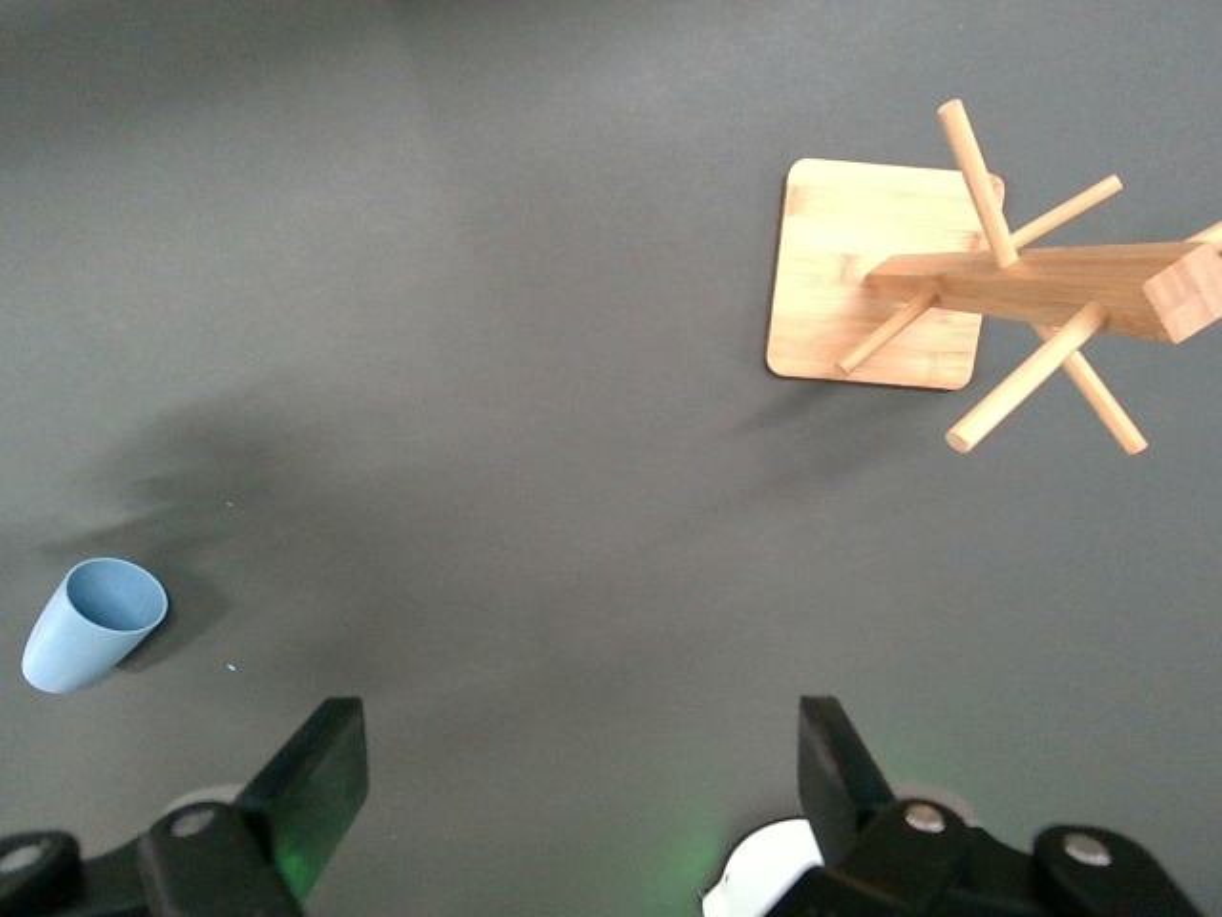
(1) Before I pick it up, is the pale-blue cup wider than 1.5 inches? (yes/no)
Solution: yes
(2) Camera-to-pale-blue cup range?
Solution: 22.8 inches
(3) How long is the pale-blue cup, measured along its longest visible side?
Solution: 5.3 inches
